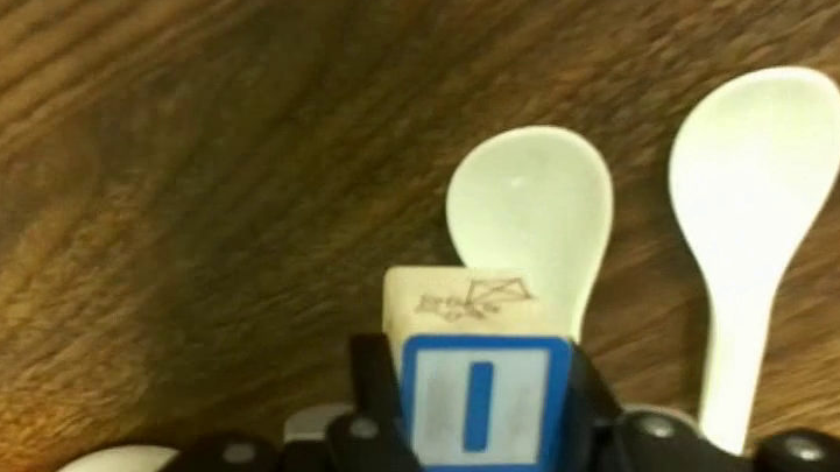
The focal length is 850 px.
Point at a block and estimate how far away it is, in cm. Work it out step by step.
Position in the image: (479, 350)
Edge pixels: (400, 374), (567, 374)
Span in the image = 567 - 400 = 167 px
Actual span ~ 2.9 cm
Distance = focal length * actual span / span in the image = 850 * 2.9 / 167 = 14.8 cm
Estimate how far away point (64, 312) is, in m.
0.225
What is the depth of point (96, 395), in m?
0.236
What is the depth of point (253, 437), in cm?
12.3
